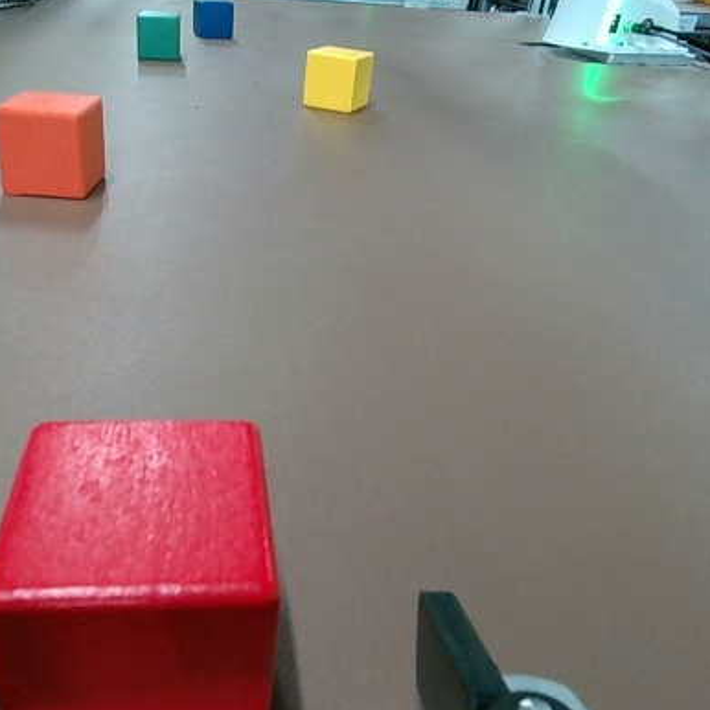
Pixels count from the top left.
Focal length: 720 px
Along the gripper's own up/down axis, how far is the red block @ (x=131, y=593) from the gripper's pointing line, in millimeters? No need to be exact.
up: 24
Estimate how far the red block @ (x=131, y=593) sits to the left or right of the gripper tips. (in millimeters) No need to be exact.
left: 10
